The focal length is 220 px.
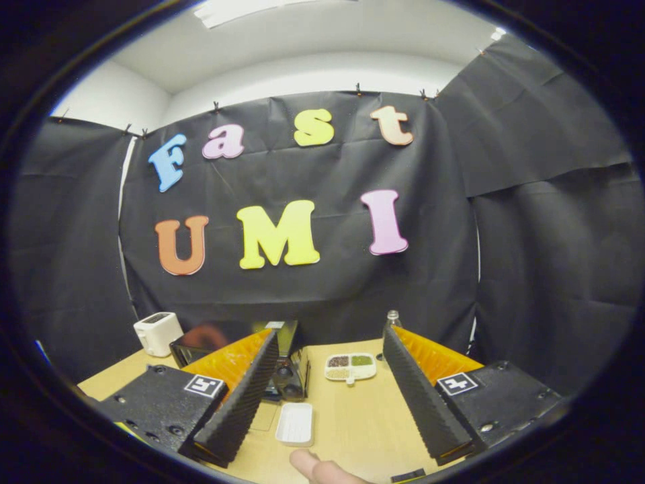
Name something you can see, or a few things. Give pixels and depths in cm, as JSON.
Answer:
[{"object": "divided snack dish", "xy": [350, 366], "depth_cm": 56.7}, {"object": "oven", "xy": [285, 377], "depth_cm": 40.5}]

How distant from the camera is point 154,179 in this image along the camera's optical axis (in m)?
0.89

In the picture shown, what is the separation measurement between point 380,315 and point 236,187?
3.031 ft

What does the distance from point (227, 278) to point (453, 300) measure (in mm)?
1062

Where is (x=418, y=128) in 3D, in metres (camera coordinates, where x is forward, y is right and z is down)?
(0.894, 0.498, -0.673)

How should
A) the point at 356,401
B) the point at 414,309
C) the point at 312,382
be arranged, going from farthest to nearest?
the point at 414,309, the point at 312,382, the point at 356,401

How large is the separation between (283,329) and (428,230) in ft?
2.49

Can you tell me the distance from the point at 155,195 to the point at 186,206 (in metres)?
0.25

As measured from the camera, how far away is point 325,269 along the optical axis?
0.89m

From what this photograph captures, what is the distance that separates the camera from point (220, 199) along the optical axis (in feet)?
3.00

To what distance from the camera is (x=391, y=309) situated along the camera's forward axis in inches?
34.36

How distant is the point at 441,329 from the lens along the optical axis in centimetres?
85.5

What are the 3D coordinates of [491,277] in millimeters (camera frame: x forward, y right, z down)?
(747, 766, 176)

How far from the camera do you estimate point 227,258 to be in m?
0.90

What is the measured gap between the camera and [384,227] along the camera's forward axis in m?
0.89

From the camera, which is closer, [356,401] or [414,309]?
[356,401]

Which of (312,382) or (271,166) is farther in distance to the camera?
(271,166)

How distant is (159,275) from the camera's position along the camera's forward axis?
0.89 meters
